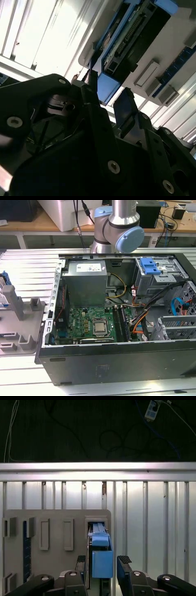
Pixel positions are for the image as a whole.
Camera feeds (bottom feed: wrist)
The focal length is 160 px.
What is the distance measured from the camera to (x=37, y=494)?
0.318 metres

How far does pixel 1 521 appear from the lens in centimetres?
31.5

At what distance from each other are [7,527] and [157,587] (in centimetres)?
26.7

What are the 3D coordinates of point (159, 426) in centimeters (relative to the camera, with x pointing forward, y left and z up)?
(115.7, -43.2, 50.5)

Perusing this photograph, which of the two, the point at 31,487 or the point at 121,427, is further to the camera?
the point at 121,427

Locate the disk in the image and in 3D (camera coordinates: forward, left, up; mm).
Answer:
(100,553), at (158, -3, -54)

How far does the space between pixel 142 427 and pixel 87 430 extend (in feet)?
1.287

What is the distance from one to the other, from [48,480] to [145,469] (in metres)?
0.192

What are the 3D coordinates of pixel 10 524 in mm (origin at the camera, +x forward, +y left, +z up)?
(286, 160, -49)

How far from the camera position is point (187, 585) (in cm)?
10.7

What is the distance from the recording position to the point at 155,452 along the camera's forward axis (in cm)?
115.2

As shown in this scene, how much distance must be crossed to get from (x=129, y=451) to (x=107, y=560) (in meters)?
1.085

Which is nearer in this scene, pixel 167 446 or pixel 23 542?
pixel 23 542

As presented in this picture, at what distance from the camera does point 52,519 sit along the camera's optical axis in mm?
308

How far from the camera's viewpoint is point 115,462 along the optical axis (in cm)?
31.9

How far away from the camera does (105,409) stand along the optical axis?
1.155 m

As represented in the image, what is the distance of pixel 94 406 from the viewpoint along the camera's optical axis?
1156 mm

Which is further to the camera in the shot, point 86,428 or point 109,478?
point 86,428
